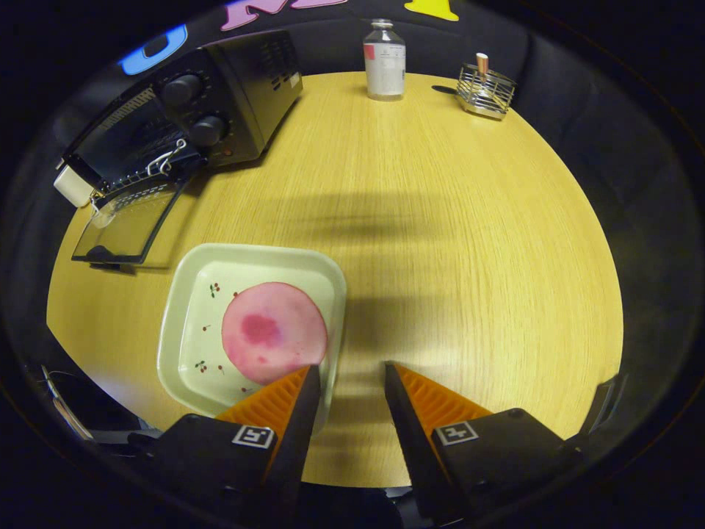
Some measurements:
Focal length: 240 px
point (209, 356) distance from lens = 0.158m
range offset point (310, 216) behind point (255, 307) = 0.036m
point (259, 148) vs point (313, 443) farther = Point (259, 148)
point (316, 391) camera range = 0.128m
